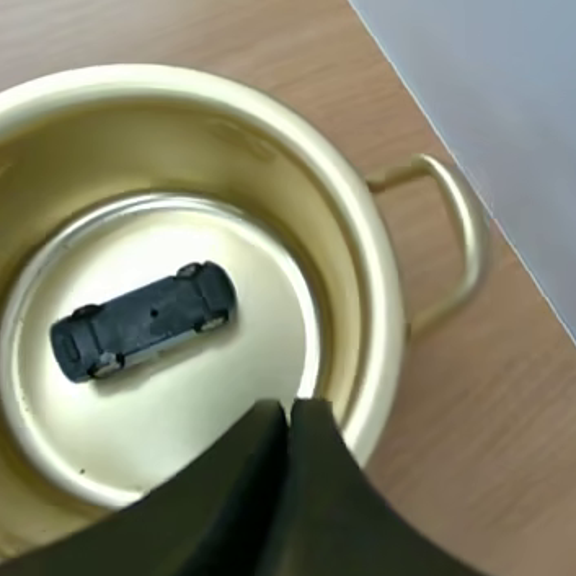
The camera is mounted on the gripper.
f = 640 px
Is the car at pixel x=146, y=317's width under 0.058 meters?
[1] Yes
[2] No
1
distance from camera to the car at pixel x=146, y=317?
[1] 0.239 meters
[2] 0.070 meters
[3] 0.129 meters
1
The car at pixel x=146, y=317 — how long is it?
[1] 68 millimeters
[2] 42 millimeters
1
